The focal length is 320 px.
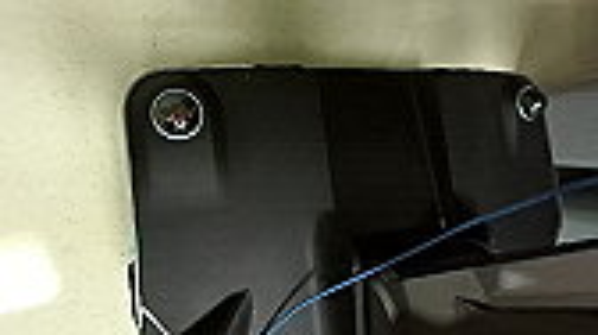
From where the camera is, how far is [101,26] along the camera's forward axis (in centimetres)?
58.0

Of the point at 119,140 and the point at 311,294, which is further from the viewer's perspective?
the point at 119,140

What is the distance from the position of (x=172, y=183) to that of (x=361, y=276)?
0.754ft

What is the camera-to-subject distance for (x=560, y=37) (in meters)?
1.004

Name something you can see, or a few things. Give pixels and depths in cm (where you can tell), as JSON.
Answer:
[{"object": "thin blue cable", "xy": [421, 247]}, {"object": "round fitting", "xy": [176, 112], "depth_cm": 34.7}, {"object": "pale beige floor", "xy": [62, 162], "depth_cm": 56.5}]

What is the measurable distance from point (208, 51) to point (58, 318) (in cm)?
55.7

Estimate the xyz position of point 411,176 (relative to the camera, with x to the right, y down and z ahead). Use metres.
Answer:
(0.170, 0.013, 0.489)

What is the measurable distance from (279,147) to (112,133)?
1.221 ft

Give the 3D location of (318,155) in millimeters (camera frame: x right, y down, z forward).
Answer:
(25, -16, 407)

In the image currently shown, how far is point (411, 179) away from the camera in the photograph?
487 mm

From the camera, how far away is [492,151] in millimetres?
508

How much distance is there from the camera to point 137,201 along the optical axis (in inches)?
13.57

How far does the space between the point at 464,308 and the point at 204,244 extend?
0.262 meters

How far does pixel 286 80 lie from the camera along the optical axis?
40.3 centimetres

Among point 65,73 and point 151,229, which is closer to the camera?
point 151,229

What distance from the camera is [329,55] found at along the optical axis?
73.1 cm

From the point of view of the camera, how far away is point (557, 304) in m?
0.255
